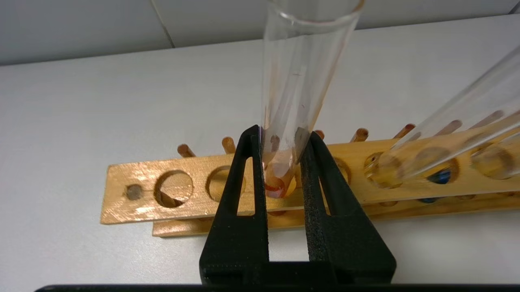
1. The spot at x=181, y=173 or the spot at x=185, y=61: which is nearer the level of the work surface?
the spot at x=185, y=61
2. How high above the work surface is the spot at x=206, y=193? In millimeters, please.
89 mm
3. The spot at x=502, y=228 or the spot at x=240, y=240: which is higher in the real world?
the spot at x=240, y=240
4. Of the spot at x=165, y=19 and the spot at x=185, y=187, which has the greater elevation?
the spot at x=185, y=187
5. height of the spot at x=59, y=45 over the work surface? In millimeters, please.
18 mm
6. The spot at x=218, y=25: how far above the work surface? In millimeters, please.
19 mm
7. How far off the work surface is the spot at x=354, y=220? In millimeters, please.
149 mm
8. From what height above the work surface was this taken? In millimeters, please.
231 mm
